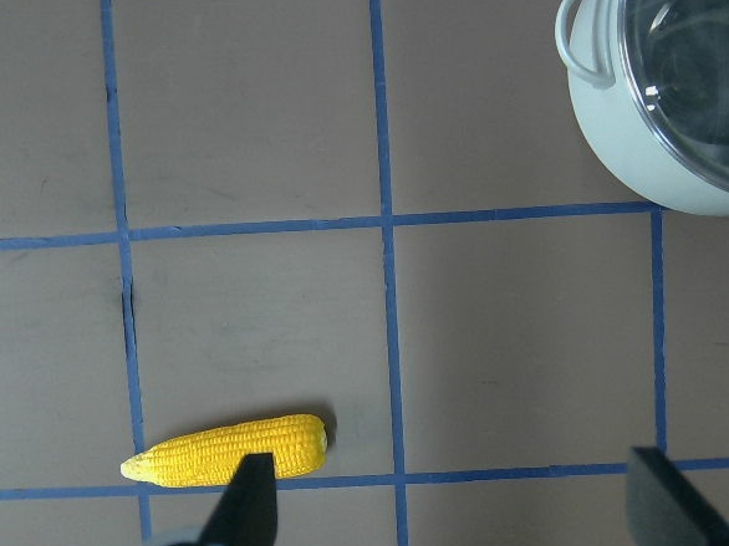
If crop_x is updated from the lid @ (705,21)'s center x to the corn @ (203,459)'s center x, does the crop move toward the right or left?
=> Left
Would a small move of the gripper to the camera's left take it farther from the lid @ (705,21)?
=> Yes
Which way, left or right, should a helper shove the corn @ (203,459), as seen by the camera, so the gap between it and the gripper shrinks?
=> Right
